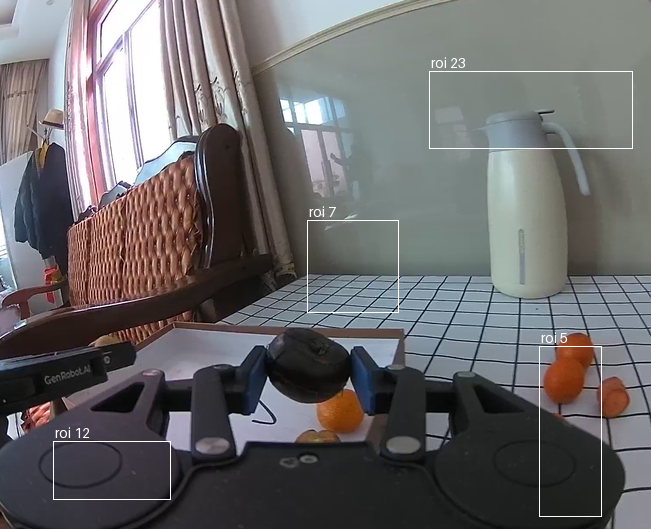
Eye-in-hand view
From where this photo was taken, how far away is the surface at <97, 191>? About 1604 mm.
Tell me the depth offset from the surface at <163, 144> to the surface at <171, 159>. About -383 mm.
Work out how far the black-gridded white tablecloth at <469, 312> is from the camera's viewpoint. About 424 mm.
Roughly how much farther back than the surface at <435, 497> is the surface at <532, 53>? About 361 mm.
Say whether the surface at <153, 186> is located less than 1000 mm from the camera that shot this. Yes.
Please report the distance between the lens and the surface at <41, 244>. About 1572 mm.
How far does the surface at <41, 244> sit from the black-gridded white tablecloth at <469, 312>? About 2421 mm.
